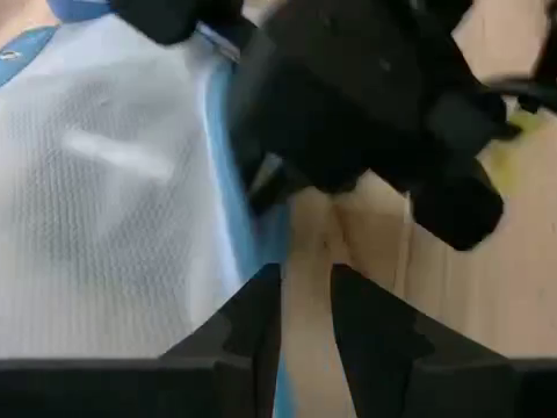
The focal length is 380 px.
How far into the scene is the surface at (x=426, y=215), counting from the camera, in centimeters? Leave out the unit. -> 15.9
How far into the scene is the surface at (x=521, y=233), counting from the camera, in centimeters? Leave out the unit. -> 22.0
In terms of depth, which comes first from the camera: the surface at (x=268, y=324) or the surface at (x=340, y=129)? -> surface at (x=268, y=324)
The surface at (x=8, y=24) nearer to the lens than the surface at (x=366, y=148)? True or false? -> False
depth of the surface at (x=6, y=30)
In centimeters, please. Leave out the unit. -> 33.7
